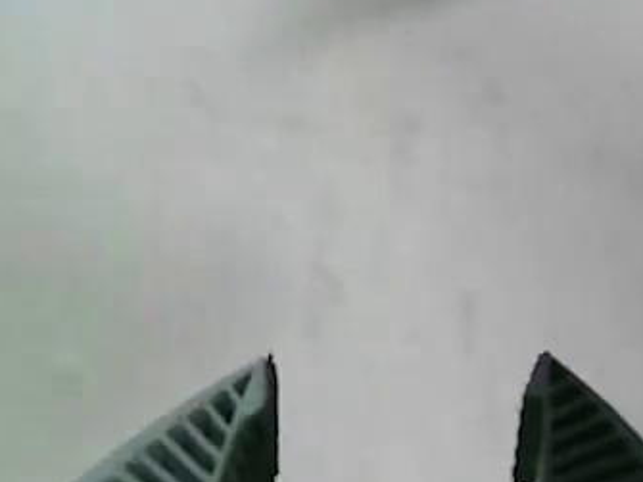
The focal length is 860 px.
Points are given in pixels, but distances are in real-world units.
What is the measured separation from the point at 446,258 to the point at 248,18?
0.082m

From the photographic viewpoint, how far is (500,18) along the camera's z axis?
0.214m

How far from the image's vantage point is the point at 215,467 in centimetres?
10.3

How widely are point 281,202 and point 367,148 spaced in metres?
0.026

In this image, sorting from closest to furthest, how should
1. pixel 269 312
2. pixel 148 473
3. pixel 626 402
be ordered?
pixel 148 473 < pixel 626 402 < pixel 269 312

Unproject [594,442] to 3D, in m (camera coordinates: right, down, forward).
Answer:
(0.034, 0.025, 0.107)

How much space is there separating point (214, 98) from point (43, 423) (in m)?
0.097

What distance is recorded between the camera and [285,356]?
8.57 inches

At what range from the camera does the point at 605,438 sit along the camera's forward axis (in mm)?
107

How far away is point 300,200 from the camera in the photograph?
221 mm

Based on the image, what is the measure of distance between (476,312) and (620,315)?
0.108 ft

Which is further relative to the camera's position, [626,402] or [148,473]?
[626,402]

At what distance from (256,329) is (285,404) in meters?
0.020

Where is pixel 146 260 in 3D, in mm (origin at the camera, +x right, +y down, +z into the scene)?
(-46, 5, 228)

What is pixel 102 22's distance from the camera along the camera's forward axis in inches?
9.36

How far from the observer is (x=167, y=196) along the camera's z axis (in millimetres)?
229

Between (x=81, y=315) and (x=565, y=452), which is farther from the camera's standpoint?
(x=81, y=315)

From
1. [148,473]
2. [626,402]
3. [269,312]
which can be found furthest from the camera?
[269,312]

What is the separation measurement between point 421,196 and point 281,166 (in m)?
0.037

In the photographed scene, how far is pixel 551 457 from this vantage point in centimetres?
10.5

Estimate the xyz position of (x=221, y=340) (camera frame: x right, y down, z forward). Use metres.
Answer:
(-0.025, 0.026, 0.222)

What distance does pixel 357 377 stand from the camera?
0.700 feet

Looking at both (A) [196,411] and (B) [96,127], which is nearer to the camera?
(A) [196,411]
